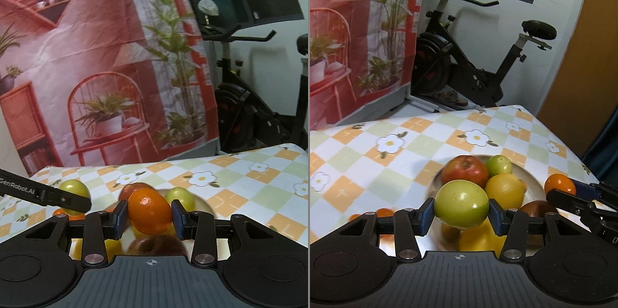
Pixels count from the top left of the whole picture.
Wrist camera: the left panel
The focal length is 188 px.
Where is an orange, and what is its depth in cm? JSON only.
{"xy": [149, 211], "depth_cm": 12.9}
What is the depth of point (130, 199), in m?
0.139
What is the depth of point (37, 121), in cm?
81.3
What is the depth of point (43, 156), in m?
0.875
